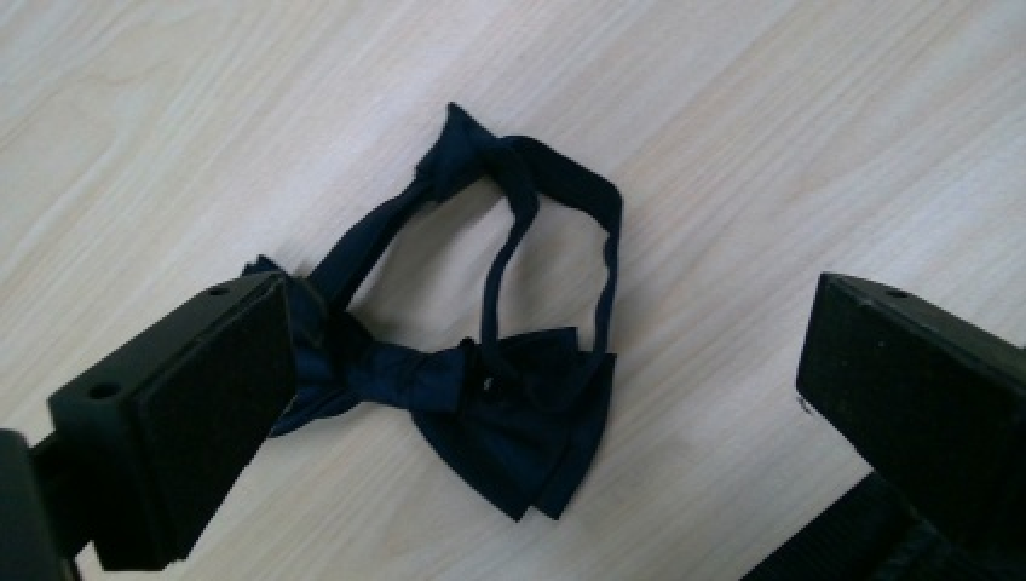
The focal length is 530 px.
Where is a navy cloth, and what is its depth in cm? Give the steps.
Position in the image: (504, 398)
Edges: (420, 429), (521, 136)
Apparent span = sqrt((521 - 420)**2 + (429 - 136)**2) = 310 px
True span ~ 8.4 cm
Distance from the camera = focal length * true span / apparent span = 530 * 8.4 / 310 = 14.4 cm
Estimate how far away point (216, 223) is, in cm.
16.9
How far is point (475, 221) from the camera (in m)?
0.157
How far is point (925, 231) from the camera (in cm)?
14.1
